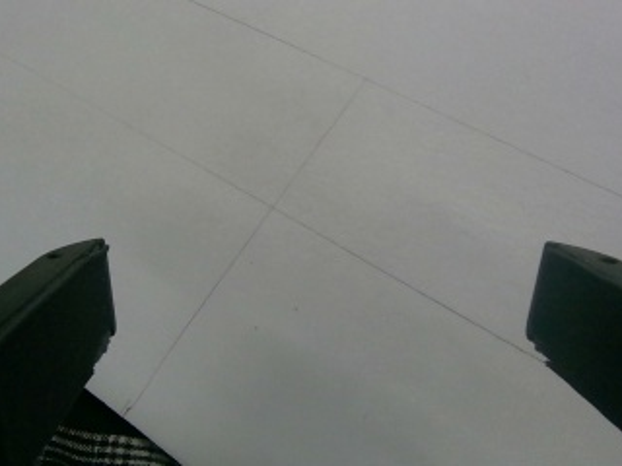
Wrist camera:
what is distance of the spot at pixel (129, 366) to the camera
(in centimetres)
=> Somewhere near 17.1 centimetres.
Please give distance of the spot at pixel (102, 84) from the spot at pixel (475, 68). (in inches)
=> Approximately 8.1 inches.
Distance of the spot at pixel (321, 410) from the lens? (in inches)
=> 6.7 inches.
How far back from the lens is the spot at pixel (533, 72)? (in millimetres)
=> Somewhere near 239 millimetres.
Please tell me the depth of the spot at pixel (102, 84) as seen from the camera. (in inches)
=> The depth is 8.9 inches.
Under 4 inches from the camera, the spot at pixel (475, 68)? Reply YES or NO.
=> NO.
